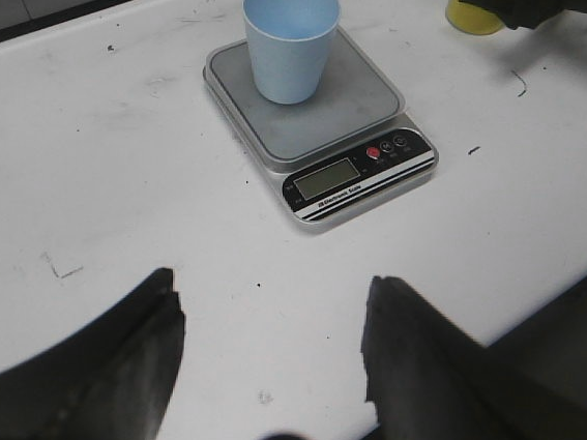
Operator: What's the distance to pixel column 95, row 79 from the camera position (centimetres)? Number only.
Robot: 49.2
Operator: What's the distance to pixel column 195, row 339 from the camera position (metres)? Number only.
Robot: 0.373
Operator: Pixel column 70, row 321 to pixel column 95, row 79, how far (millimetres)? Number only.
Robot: 245
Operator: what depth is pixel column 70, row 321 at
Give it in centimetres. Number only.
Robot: 37.3
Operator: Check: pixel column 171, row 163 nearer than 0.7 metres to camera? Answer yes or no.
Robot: yes
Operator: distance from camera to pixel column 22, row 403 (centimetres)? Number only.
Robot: 6.7
